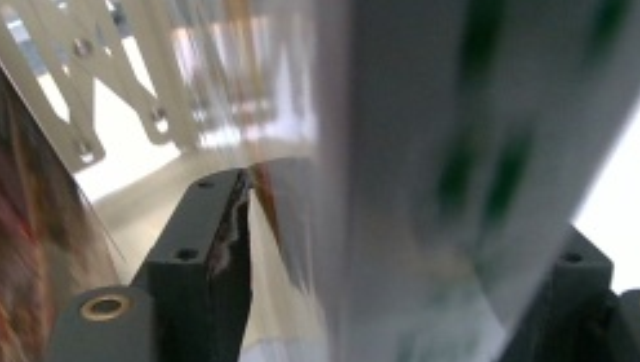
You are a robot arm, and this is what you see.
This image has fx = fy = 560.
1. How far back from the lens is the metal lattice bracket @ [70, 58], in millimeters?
277 mm
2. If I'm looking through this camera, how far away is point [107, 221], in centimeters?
32.3 cm
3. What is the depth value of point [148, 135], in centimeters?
33.3 cm
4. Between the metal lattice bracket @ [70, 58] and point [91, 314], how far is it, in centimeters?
23.8 cm
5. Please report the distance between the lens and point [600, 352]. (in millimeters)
76 mm
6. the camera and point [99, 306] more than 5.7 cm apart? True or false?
True
